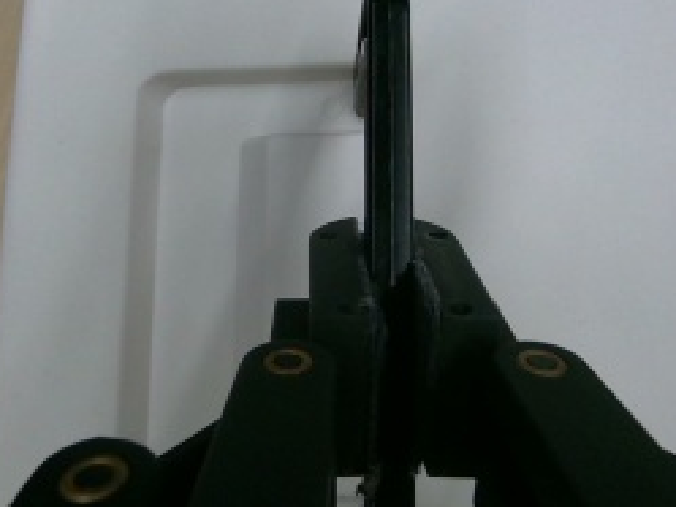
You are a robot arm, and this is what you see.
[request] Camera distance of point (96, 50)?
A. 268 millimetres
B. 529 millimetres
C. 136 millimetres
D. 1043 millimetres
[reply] C. 136 millimetres
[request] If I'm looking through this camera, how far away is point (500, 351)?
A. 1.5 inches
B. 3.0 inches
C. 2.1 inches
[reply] B. 3.0 inches
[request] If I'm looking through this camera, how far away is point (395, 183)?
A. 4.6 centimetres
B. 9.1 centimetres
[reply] B. 9.1 centimetres
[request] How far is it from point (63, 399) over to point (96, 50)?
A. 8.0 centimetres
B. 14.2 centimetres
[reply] A. 8.0 centimetres
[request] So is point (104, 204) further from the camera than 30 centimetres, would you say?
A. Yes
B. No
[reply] B. No
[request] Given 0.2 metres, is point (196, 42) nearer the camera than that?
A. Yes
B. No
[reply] A. Yes
